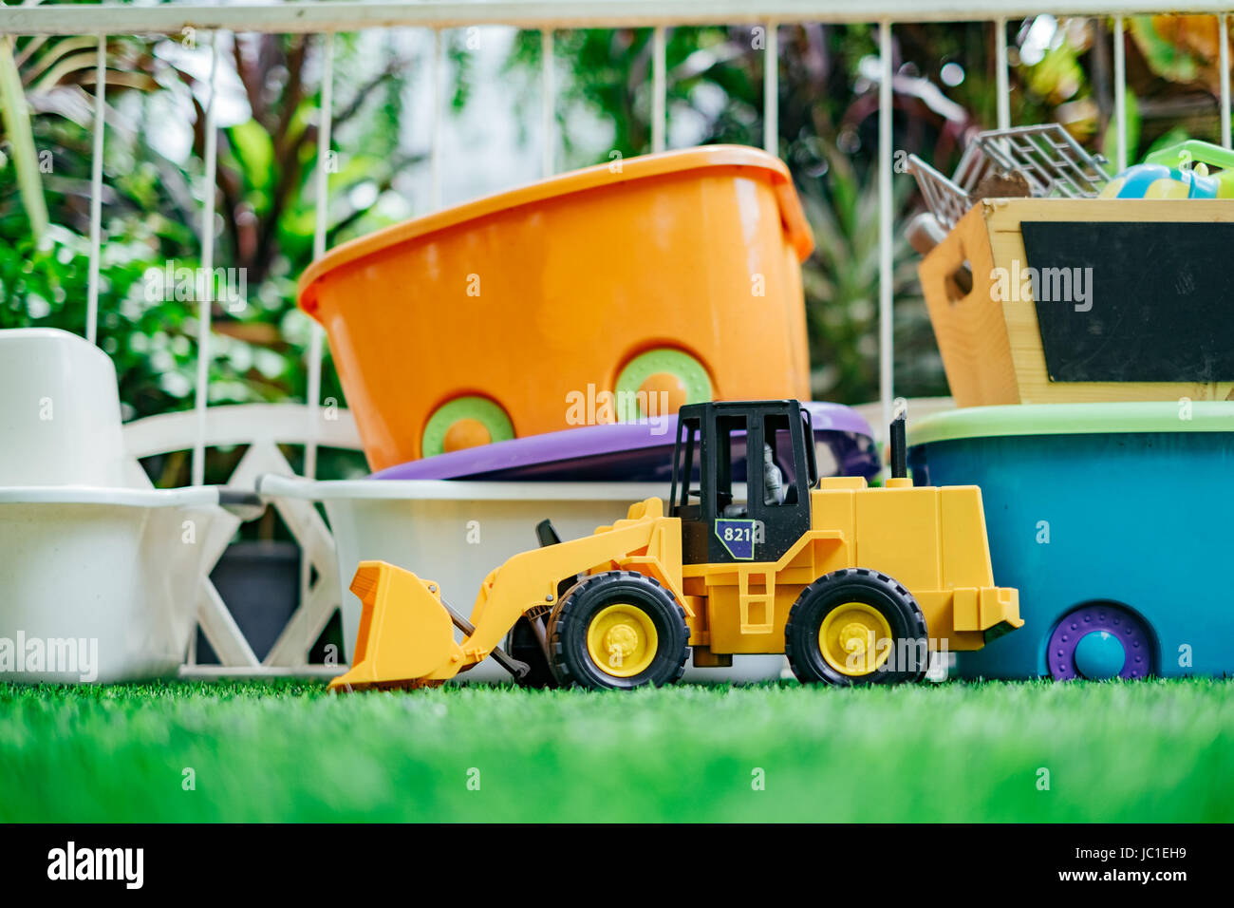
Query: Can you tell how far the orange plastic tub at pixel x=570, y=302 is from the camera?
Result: Maybe 1.27 m.
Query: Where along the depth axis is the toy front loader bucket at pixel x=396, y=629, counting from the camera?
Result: I'd estimate 1.11 m.
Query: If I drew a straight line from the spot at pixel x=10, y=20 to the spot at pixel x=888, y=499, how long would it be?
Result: The distance is about 0.90 m.
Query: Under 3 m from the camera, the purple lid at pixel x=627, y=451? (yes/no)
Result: Yes.
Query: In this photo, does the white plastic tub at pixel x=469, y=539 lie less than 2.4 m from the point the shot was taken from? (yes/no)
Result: Yes.
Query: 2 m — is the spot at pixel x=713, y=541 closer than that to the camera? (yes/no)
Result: Yes.
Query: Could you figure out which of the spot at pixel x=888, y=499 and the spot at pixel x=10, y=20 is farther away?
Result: The spot at pixel x=10, y=20 is more distant.
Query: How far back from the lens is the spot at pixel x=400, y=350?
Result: Somewhere near 1.31 m.
